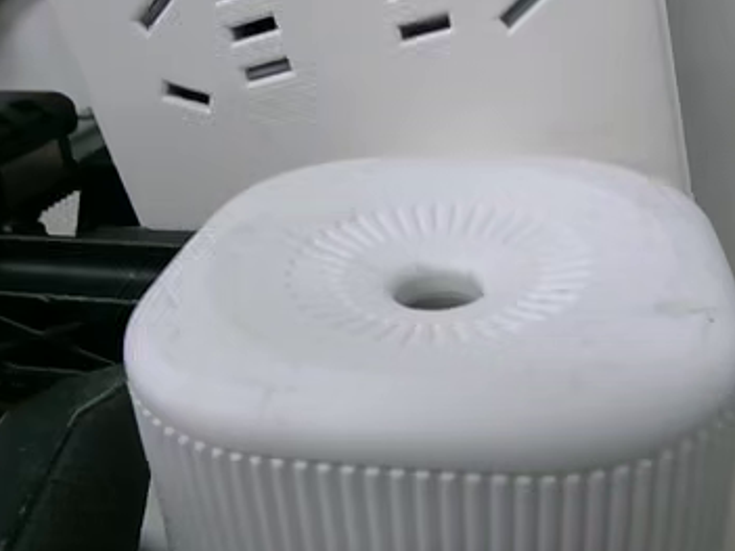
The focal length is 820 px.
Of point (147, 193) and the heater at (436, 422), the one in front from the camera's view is the heater at (436, 422).
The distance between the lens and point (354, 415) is 7 cm.
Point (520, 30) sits 11 cm from the camera.
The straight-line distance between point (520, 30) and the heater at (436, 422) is 6 cm.
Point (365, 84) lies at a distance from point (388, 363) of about 6 cm.
